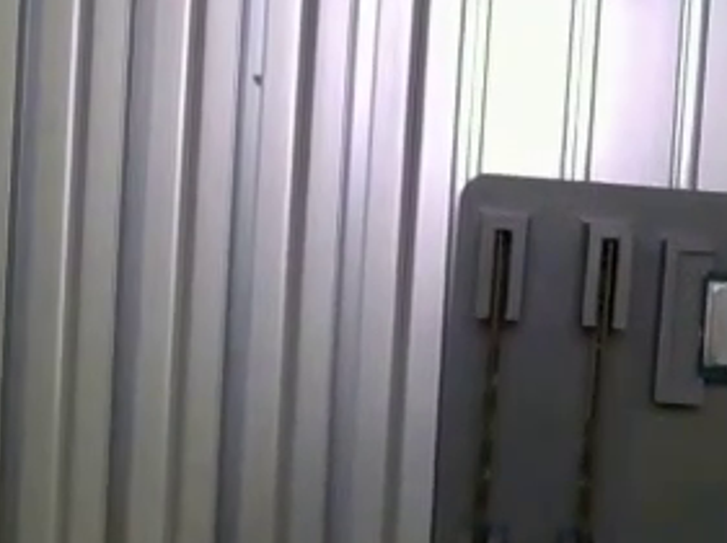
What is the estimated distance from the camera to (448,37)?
367 millimetres

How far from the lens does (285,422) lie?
0.380 m

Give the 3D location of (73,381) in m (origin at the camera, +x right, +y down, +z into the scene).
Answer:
(-0.103, 0.040, 0.388)

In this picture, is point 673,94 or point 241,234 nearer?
point 673,94

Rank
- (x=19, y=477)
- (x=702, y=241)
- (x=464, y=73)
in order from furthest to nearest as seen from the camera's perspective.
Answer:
(x=19, y=477) → (x=464, y=73) → (x=702, y=241)

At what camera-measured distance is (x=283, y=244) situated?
0.376m

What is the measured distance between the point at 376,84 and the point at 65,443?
0.566 ft

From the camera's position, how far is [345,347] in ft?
1.234

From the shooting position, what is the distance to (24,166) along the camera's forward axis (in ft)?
1.287

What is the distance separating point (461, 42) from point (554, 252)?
8.2cm

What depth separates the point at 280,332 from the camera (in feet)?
1.238

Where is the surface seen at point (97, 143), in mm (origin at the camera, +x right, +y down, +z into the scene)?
(-94, -46, 383)

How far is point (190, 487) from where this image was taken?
383mm

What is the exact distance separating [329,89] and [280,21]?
0.030 meters

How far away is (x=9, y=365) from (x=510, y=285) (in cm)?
18.8

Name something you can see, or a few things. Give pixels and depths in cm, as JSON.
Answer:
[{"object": "ram", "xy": [593, 404], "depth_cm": 35.1}, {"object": "gray tray", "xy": [725, 510], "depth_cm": 35.0}]

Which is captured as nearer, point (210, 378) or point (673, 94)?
point (673, 94)

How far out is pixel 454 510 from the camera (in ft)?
1.190
